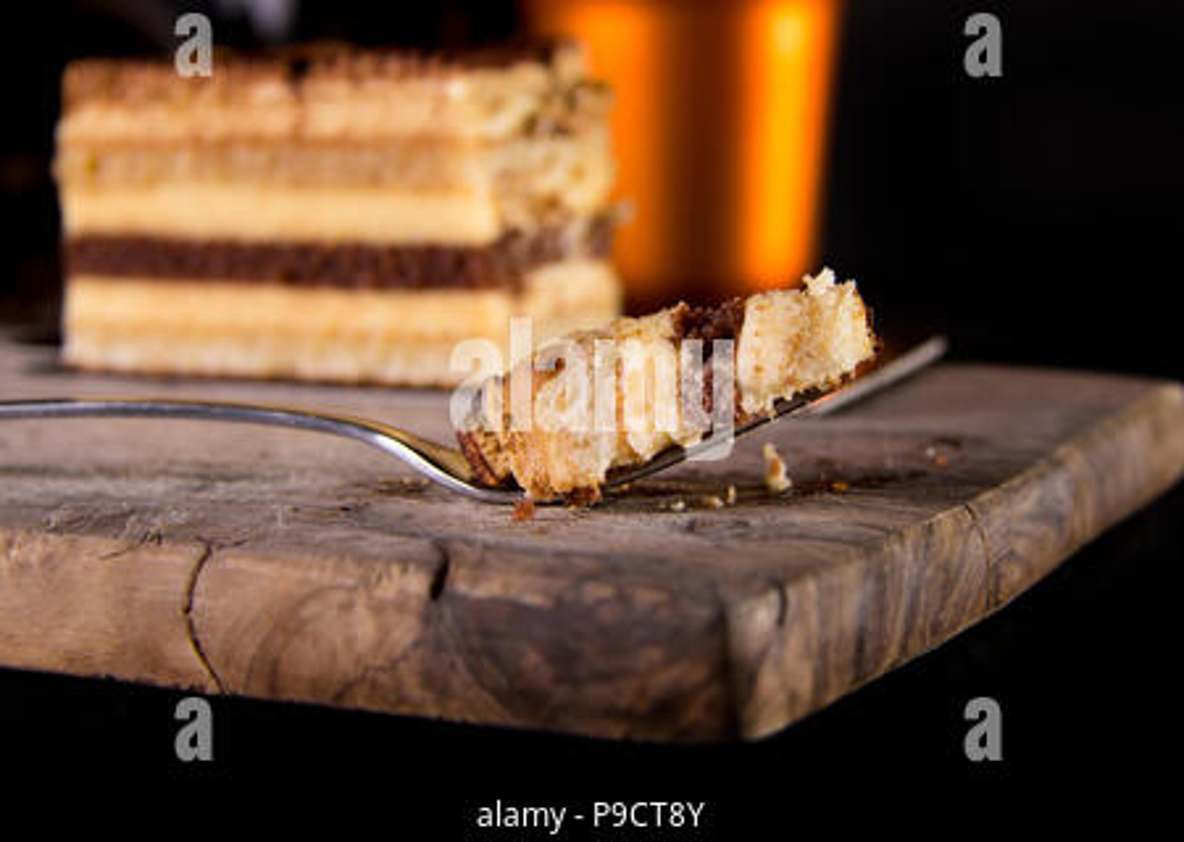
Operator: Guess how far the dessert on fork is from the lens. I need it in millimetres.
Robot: 286 mm
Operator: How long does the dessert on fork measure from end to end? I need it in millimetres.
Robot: 48 mm
